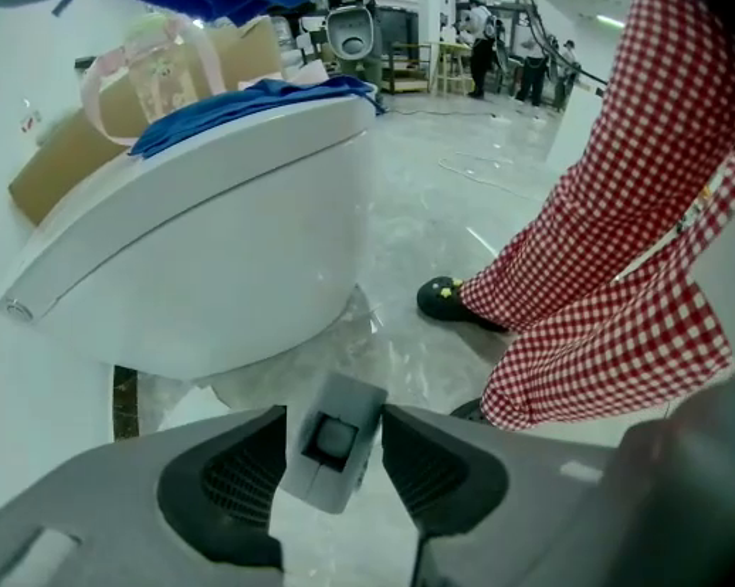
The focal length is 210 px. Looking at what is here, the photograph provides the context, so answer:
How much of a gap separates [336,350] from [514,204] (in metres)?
0.91

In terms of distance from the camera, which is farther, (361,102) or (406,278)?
(406,278)

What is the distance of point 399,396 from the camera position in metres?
0.45

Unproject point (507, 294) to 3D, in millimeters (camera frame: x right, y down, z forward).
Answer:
(262, 0, 374)

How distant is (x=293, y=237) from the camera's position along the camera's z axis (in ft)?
0.83

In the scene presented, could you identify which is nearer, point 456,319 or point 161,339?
point 161,339

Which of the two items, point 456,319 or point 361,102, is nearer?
point 361,102

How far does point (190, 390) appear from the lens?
0.43 metres

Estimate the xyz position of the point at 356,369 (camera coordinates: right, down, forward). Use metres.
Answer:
(-0.023, 0.178, 0.484)

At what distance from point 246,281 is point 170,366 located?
0.33m

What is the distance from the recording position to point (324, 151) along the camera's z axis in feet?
0.63

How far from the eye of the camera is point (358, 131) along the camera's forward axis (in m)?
0.21

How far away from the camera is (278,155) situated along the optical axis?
16.6 centimetres

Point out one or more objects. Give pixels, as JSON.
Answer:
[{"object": "toilet brush", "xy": [335, 450]}]

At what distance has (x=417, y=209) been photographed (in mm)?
780

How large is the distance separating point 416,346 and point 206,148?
20.49 inches

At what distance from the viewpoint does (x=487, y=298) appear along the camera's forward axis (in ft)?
1.35

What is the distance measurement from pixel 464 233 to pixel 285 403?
2.454 ft
